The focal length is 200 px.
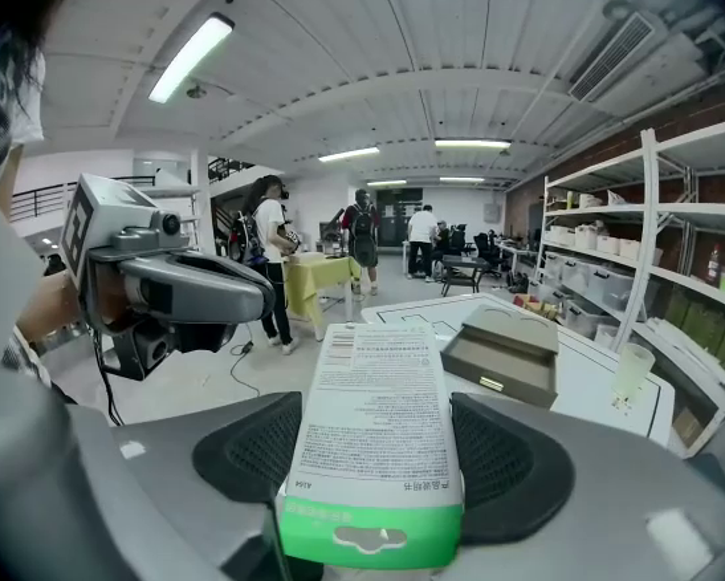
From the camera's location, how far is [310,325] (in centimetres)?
225.5

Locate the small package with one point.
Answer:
[375, 430]

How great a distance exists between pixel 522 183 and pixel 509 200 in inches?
23.78

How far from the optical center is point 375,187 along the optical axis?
17.407 ft

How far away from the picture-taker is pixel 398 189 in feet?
16.93

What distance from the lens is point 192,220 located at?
2658mm

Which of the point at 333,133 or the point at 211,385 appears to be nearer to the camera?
the point at 211,385

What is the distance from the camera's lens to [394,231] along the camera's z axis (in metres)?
5.45

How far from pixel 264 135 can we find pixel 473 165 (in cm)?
490.3

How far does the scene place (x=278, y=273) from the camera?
156.2cm

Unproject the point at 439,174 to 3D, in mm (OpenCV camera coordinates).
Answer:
(2080, -3213, 4842)

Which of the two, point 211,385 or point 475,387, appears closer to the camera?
point 475,387

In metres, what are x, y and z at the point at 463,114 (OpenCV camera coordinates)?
(1.484, -2.685, 2.252)

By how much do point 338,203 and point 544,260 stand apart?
466.2 cm

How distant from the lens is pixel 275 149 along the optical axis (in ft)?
11.29

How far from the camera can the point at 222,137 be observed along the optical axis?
2609 millimetres

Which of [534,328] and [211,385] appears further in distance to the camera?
[211,385]

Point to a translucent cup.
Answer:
(631, 370)

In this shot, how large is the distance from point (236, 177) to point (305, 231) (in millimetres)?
2721
